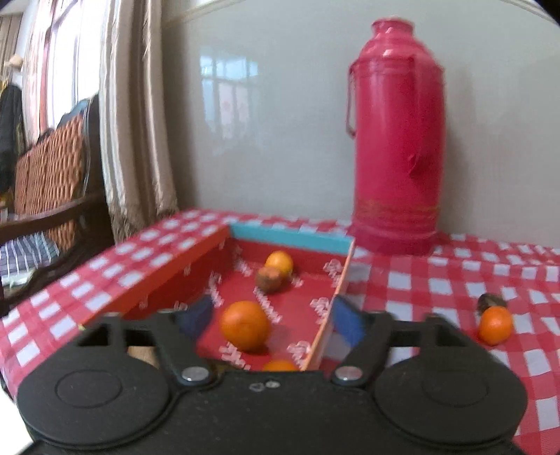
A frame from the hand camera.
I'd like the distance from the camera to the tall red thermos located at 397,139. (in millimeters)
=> Approx. 293 mm.
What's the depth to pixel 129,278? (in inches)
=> Approx. 13.0 in.
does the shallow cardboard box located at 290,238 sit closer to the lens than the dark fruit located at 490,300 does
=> No.
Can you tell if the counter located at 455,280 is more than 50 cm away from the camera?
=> No.
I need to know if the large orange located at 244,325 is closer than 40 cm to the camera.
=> Yes.
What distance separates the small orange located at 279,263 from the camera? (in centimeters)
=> Approx. 30.3 cm.
